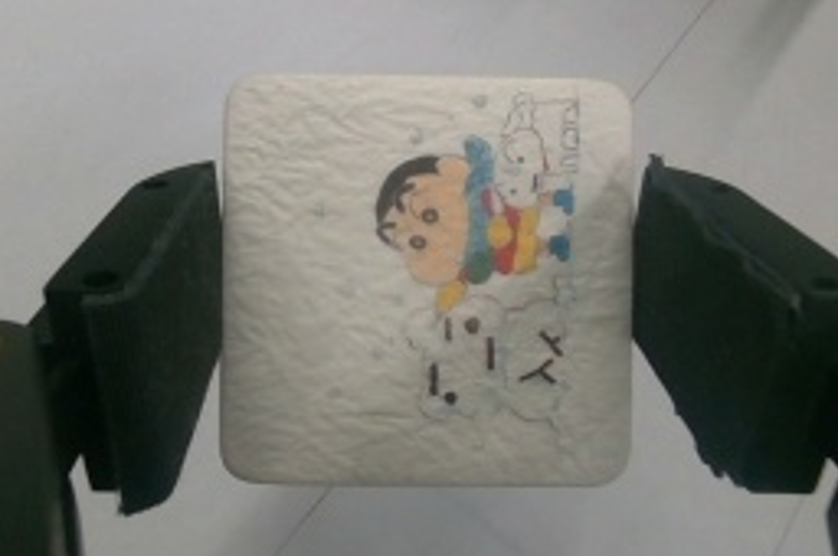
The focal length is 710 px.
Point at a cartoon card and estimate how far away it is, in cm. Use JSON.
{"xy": [423, 361], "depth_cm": 8.7}
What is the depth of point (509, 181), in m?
0.088
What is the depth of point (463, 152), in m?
0.088
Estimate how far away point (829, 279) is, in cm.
7.1
